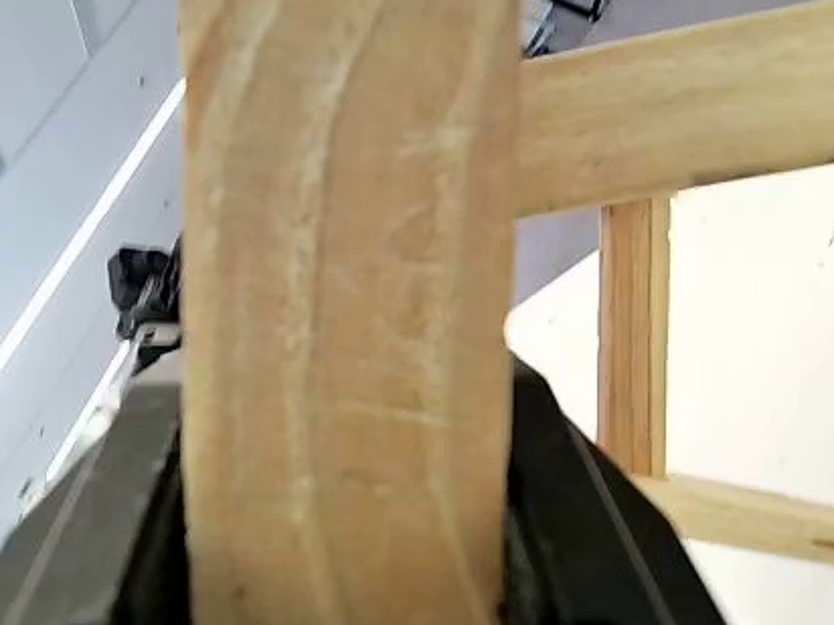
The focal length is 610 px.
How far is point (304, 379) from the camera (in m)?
0.060
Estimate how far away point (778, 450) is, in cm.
33.3
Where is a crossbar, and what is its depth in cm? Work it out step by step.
Location: (756, 87)
Opposite edges: (752, 14), (779, 171)
Span in pixels = sqrt((779 - 752)^2 + (171 - 14)^2) = 159 px
Physical span ≈ 2.5 cm
Depth = focal length * physical span / span in pixels = 610 * 2.5 / 159 = 9.6 cm
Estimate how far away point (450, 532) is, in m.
0.060
